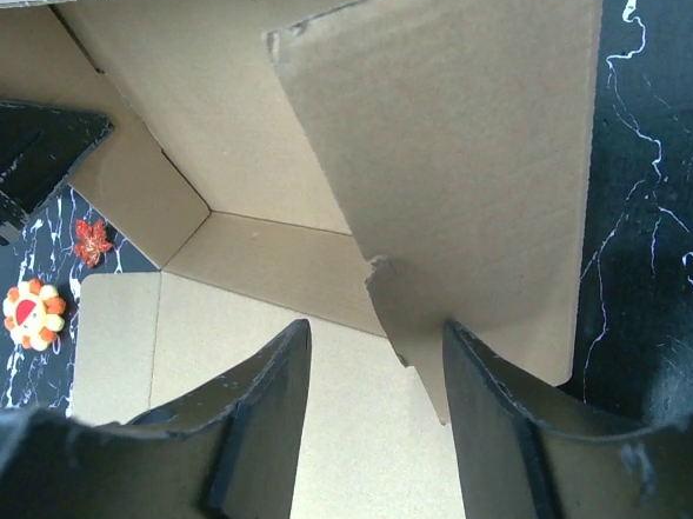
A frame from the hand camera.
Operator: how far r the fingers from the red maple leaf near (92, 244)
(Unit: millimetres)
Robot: 383 millimetres, roughly.
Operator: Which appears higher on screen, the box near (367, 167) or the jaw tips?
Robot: The box near (367, 167) is higher in the image.
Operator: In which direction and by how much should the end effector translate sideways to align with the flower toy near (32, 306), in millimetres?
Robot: Roughly 323 millimetres left.
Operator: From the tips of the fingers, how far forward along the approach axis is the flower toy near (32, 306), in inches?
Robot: It's 6.6 inches.
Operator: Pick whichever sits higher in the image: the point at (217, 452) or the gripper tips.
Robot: In the image, the gripper tips appear higher than the point at (217, 452).
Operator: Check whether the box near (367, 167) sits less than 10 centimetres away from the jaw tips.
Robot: yes
